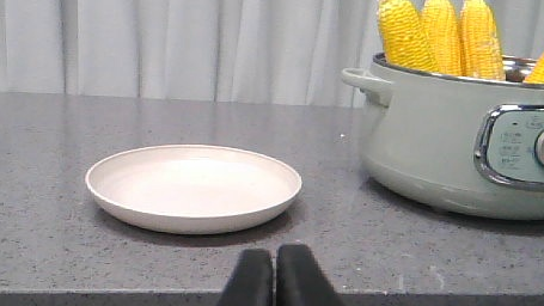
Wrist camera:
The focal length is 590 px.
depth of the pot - 506 mm
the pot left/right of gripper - right
